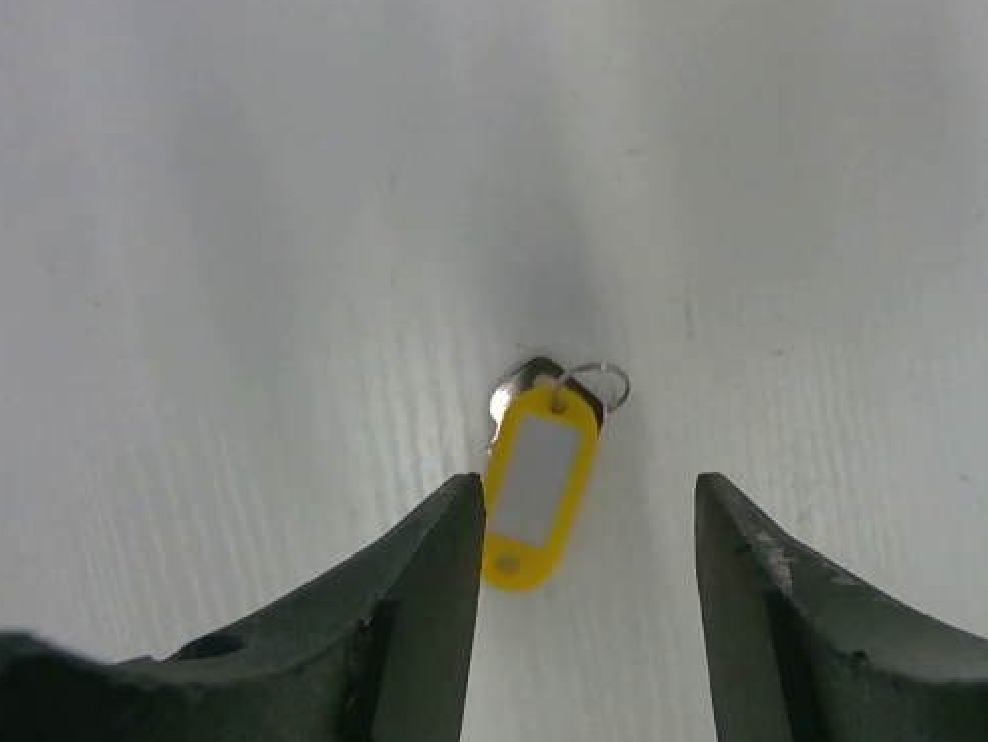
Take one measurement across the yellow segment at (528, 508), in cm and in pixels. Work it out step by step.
Physical span ≈ 4.8 cm
Edges: (507, 586), (560, 390)
Span in the image = √((560 - 507)² + (586 - 390)²) = 203 px
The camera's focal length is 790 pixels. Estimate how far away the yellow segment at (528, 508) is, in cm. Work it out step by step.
Depth = focal length · physical span / span in the image = 790 · 4.8 / 203 = 18.7 cm
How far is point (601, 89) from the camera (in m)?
0.174
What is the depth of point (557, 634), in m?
0.186
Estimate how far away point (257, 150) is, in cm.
17.4
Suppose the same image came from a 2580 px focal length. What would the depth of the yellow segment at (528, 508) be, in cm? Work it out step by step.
Depth = focal length · physical span / span in the image = 2580 · 4.8 / 203 = 61.0 cm
